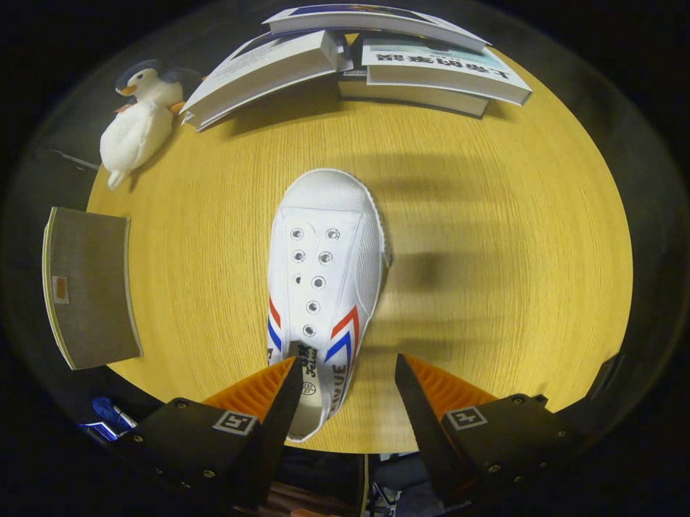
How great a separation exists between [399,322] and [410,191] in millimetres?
138

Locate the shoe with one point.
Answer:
(324, 284)

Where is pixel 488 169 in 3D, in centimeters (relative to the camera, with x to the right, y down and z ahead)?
(14.8, -10.8, 19.7)

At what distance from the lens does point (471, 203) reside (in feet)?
0.65

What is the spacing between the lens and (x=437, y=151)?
0.21 m

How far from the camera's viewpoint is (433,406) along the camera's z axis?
0.08 metres

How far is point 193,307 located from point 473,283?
0.30m

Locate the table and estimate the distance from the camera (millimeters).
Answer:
(491,288), 187 millimeters

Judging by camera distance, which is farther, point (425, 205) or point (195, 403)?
point (425, 205)

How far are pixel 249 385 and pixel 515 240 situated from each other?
254 mm

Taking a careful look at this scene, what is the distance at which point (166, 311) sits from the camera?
24.5 cm

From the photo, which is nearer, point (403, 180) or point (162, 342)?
point (403, 180)

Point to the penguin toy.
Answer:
(139,123)

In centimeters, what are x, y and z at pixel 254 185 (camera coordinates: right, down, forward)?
(-9.6, -9.0, 22.8)

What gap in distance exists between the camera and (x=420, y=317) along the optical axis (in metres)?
0.20

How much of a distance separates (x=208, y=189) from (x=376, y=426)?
14.61 inches

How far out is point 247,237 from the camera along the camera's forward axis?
0.730 feet

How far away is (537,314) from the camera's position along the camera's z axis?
175 millimetres

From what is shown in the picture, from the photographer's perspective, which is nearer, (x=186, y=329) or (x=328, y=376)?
(x=328, y=376)

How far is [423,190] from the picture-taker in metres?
0.20
